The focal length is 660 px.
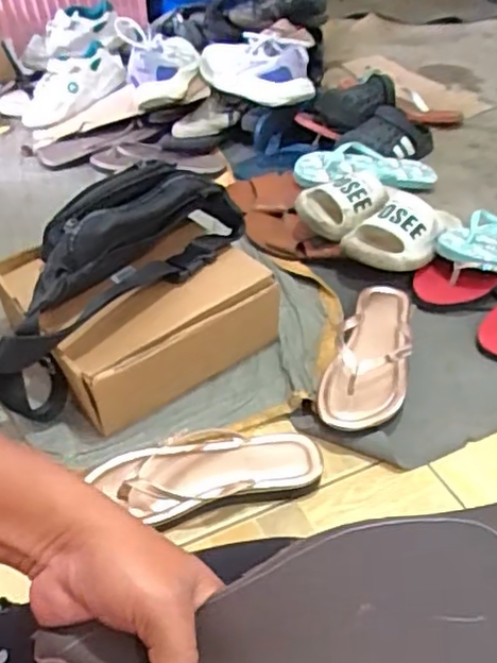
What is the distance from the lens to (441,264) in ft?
2.978

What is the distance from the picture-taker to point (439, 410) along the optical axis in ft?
2.585

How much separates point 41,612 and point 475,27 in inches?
76.80

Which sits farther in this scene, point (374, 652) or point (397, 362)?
point (397, 362)

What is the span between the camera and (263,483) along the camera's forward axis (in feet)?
2.211

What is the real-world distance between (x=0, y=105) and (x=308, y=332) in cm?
97.5

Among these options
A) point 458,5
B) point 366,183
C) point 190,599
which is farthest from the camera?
point 458,5

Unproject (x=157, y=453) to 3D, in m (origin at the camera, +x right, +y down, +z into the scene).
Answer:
(-0.096, 0.129, 0.710)

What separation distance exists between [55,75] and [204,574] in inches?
52.18

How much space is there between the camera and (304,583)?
0.338 metres

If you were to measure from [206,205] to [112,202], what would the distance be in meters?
0.120

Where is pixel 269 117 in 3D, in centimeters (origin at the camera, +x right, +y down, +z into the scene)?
(3.8, -39.6, 120.9)

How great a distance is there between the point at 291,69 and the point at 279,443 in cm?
71.7

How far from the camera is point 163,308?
76.9cm

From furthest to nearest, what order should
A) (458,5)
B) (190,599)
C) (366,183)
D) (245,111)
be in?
(458,5) > (245,111) > (366,183) > (190,599)

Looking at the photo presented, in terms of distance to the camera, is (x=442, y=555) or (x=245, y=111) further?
(x=245, y=111)

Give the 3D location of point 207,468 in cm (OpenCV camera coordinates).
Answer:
(-4.2, 14.2, 69.6)

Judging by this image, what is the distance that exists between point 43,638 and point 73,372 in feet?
1.203

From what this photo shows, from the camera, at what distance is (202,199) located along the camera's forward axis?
836 mm

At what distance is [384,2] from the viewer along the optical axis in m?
2.036

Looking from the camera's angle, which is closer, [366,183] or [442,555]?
[442,555]

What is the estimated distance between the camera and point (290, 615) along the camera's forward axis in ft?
1.097

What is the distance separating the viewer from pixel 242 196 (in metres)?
1.116
